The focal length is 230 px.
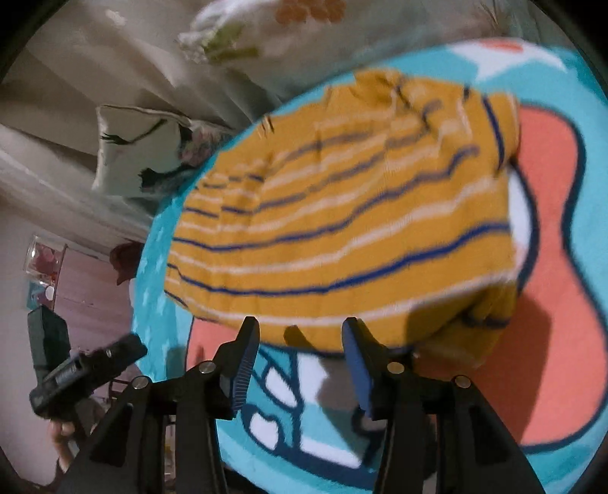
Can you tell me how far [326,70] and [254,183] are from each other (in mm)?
211

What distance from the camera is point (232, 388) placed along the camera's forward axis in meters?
0.068

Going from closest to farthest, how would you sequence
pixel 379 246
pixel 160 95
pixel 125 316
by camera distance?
pixel 379 246 < pixel 160 95 < pixel 125 316

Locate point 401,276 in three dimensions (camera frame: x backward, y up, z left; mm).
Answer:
(-129, -11, -60)

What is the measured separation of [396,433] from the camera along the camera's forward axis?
0.044 meters

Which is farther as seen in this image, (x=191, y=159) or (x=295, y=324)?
(x=191, y=159)

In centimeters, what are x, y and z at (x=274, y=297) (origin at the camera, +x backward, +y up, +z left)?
(-20.2, -3.6, 2.2)

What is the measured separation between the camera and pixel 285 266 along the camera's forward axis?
0.204 metres

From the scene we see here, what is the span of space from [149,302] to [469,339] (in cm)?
58.1

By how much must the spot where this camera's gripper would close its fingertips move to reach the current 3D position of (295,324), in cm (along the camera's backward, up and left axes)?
(-4.8, -1.7, 0.4)

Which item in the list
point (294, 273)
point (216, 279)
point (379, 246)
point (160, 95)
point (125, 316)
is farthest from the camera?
point (125, 316)

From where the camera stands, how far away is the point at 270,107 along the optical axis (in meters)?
0.397

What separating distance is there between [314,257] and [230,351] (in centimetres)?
11.3

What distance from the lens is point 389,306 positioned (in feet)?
0.420

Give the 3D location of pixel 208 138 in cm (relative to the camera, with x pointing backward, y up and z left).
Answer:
(-43.7, 25.9, 20.1)

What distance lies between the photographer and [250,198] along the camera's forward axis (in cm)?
27.1

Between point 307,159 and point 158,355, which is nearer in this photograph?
point 307,159

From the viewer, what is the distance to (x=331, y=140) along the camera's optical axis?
0.701ft

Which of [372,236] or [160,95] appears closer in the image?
[372,236]

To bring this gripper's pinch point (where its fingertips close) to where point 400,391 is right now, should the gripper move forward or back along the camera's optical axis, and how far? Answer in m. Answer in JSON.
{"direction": "back", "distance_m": 0.069}

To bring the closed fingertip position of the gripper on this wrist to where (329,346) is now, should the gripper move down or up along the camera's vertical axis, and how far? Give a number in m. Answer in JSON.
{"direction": "down", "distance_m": 0.026}

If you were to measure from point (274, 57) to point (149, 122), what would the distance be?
0.877ft

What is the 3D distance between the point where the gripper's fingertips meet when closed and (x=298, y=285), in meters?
0.061

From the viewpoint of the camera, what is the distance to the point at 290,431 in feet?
0.498

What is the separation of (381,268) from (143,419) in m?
0.143

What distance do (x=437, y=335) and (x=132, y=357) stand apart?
0.345 m

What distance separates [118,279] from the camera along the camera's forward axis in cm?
120.1
